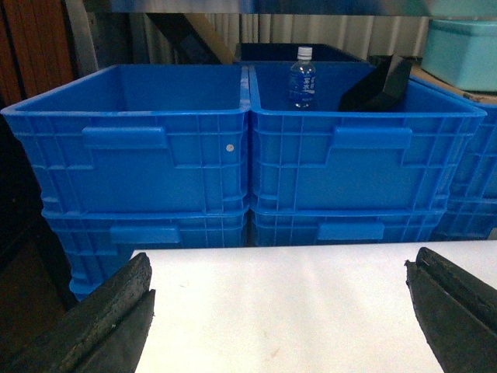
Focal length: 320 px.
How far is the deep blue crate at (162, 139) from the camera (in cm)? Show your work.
Real span ≈ 29.3 cm
Opposite edges: (18, 139), (246, 139)
Span in pixels = 246 - 18 = 228 px
Distance = focal length * real span / span in pixels = 320 * 29.3 / 228 = 41.1 cm
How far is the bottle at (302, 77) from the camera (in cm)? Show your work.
Real span ≈ 5.4 cm
Opposite edges: (289, 76), (314, 78)
Span in pixels = sqrt((314 - 289)^2 + (78 - 76)^2) = 25 px
Distance = focal length * real span / span in pixels = 320 * 5.4 / 25 = 69.1 cm
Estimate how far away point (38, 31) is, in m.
0.675
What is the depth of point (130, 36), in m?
0.954
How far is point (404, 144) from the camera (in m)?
0.412
